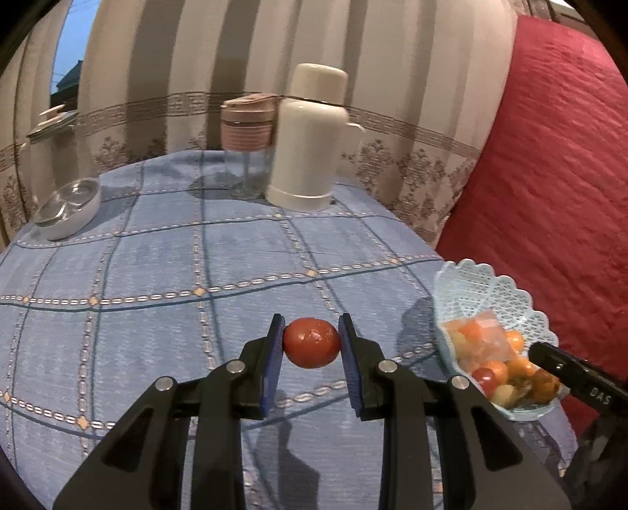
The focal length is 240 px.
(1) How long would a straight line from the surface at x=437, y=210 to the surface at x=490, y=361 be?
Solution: ~83.6 cm
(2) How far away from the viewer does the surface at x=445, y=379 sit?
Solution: ~18.8 cm
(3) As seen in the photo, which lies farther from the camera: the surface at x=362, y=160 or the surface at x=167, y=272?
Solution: the surface at x=362, y=160
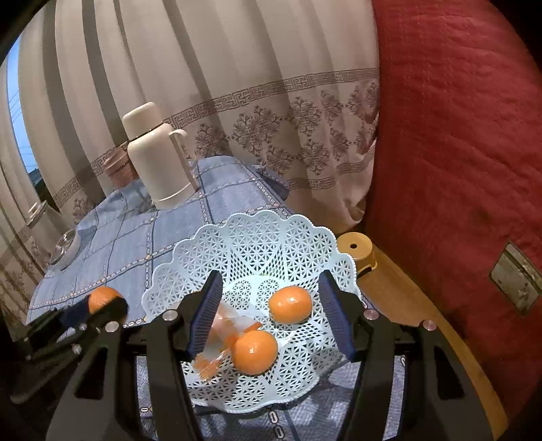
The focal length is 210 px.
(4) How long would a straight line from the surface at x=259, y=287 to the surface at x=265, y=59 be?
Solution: ~67.0 cm
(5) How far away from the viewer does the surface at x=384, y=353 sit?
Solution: ~5.1 cm
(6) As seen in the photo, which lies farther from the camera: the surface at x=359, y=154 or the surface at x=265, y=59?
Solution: the surface at x=359, y=154
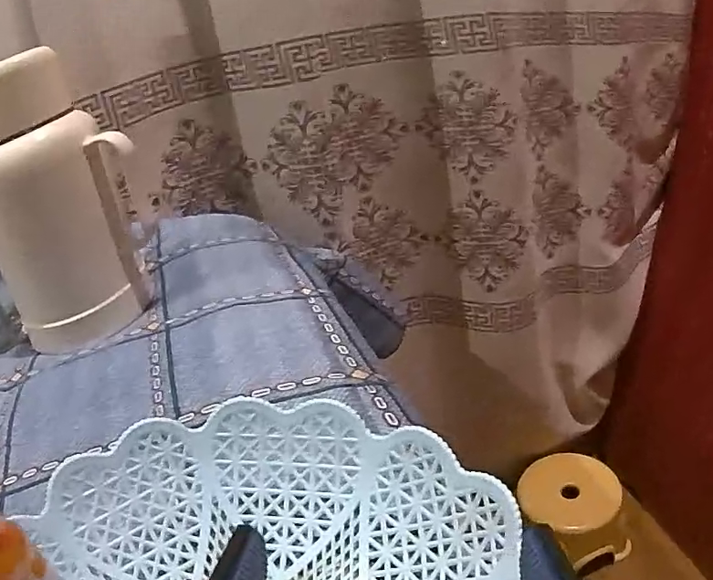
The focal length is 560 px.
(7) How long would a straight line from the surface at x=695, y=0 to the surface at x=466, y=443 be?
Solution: ~88.8 cm
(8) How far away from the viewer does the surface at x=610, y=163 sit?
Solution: ~77.8 cm
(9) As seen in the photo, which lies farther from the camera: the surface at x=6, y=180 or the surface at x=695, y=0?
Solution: the surface at x=695, y=0
